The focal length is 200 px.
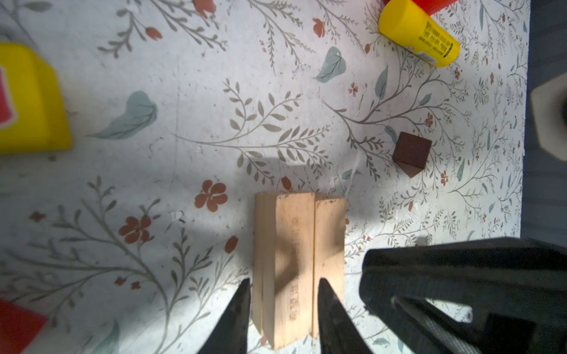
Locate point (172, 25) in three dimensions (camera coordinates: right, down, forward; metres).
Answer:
(-0.054, -0.069, 0.097)

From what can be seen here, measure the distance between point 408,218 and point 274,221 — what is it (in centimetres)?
18.0

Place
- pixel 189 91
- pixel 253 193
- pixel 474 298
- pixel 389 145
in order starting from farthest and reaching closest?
pixel 389 145 → pixel 253 193 → pixel 189 91 → pixel 474 298

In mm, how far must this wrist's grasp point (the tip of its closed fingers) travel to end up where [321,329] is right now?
22

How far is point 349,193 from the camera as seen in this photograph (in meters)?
0.165

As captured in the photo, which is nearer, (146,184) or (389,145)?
(146,184)

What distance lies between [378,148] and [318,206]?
0.104 m

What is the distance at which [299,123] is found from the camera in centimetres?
13.7

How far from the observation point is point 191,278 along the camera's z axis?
4.19 inches

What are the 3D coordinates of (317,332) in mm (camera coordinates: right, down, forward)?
(19, 83, 114)

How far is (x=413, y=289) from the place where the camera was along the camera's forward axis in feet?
0.280

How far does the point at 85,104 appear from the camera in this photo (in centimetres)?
8.2

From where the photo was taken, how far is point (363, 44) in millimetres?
165

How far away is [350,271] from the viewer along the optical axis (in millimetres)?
170

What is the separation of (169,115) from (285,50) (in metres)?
0.081

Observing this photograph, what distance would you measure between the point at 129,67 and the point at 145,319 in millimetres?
111

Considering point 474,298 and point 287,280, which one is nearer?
point 474,298

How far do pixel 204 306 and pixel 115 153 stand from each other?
8.6 centimetres

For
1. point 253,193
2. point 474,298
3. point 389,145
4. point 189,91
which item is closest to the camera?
point 474,298

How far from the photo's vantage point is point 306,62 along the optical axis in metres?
0.137

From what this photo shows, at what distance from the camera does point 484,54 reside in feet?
0.977

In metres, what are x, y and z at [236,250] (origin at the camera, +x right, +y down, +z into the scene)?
(-0.028, 0.041, 0.119)

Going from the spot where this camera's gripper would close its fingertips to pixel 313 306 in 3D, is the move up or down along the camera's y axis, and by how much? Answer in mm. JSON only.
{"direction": "down", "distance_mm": 17}

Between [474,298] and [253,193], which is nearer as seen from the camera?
[474,298]

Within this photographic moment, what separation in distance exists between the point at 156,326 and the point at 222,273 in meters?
0.037

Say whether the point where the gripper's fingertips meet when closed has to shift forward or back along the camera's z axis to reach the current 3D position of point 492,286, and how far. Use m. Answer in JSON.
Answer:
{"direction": "back", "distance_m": 0.022}

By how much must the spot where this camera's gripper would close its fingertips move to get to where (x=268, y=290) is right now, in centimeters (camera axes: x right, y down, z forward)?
(-0.7, 0.5, 1.1)
